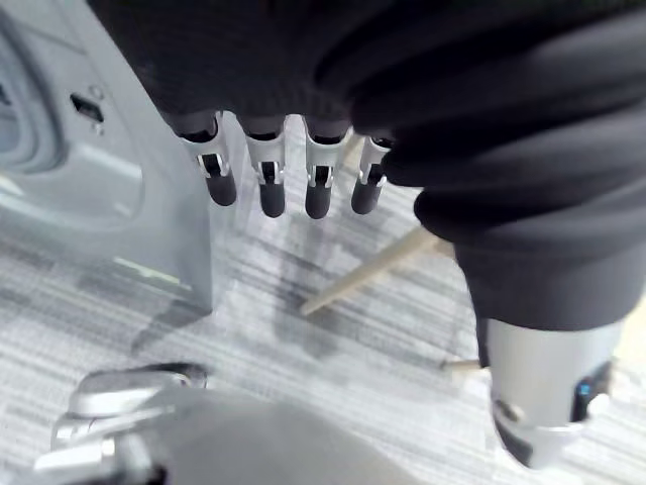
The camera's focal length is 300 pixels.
Identify the one closer to the camera: the point at [157, 419] or the point at [257, 465]. The point at [257, 465]
Identify the one closer to the camera: the point at [436, 372] or the point at [147, 426]. The point at [147, 426]
Estimate the true distance between the point at [476, 458] and the point at [428, 287]. I need it in cm. Don't use digits. Thirty-five centimetres
What's the camera's distance to the point at [400, 341]? I need it in cm. Don't use digits. Sixty-five centimetres
